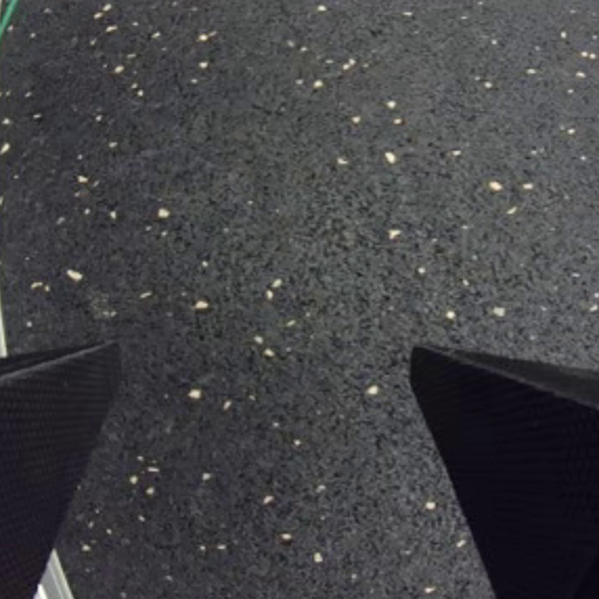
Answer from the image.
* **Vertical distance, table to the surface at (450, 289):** 0.000 meters
